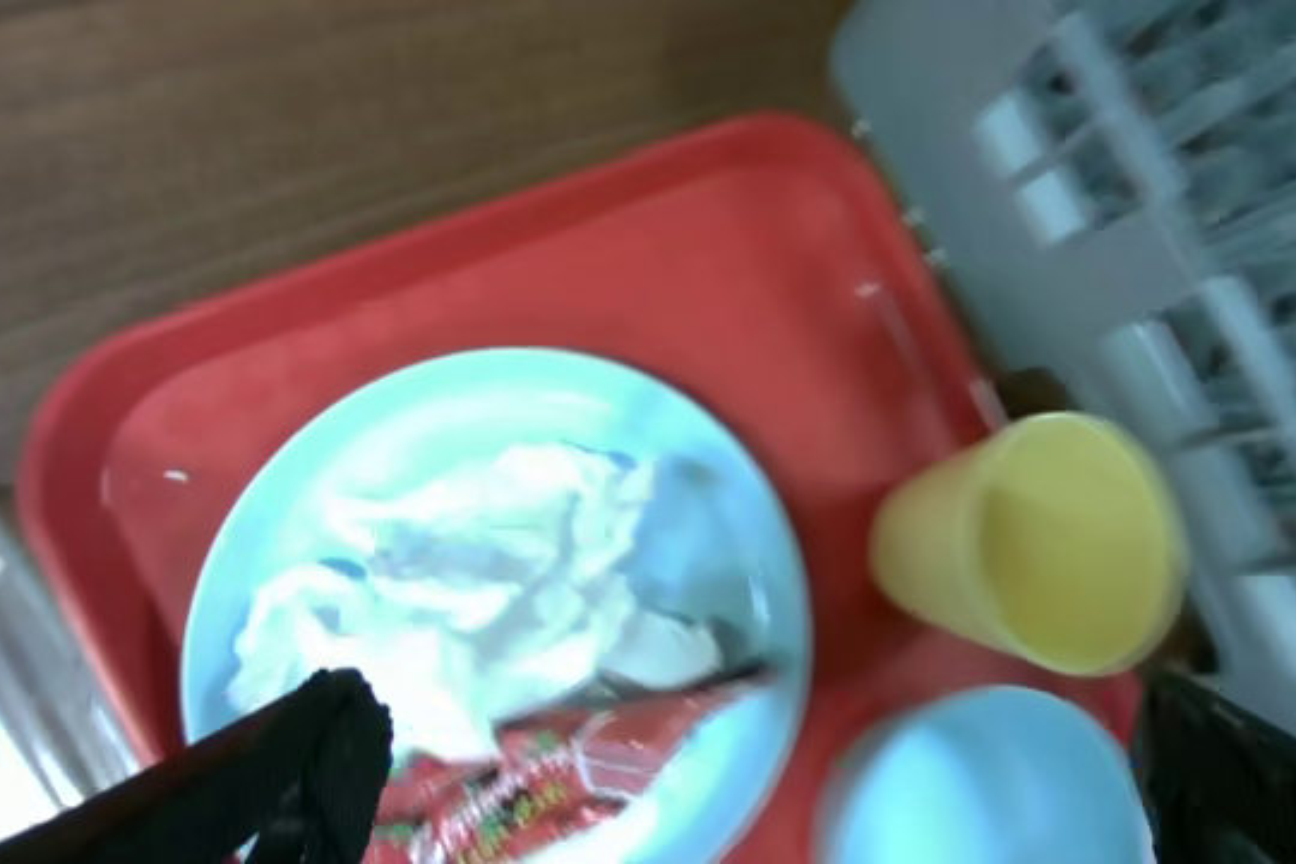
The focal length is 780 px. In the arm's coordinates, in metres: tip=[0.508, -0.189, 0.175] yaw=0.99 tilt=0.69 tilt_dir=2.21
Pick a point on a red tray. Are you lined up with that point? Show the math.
Red tray: at (706, 262)
Where the gripper would land if lowered vertically: (624, 632)
Offset right in the image ≈ 0.028 m
Offset up in the image ≈ 0.133 m
Image right, in the arm's axes = (cos(yaw), sin(yaw)) = (cos(0.99), sin(0.99)) = (0.549, 0.836)
Image up, in the arm's axes = (-sin(yaw), cos(yaw)) = (-0.836, 0.549)
Move = offset right · image right + offset up · image up = 0.028 · (0.549, 0.836) + 0.133 · (-0.836, 0.549) = (-0.096, 0.096) m
Target = tip + move = (0.508, -0.189) + (-0.096, 0.096) = (0.412, -0.093) m
Length of the move = √((-0.096)² + 0.096²) = 0.136 m
Lined up (within 0.02 m)? 0.136 ≥ 0.02, so no
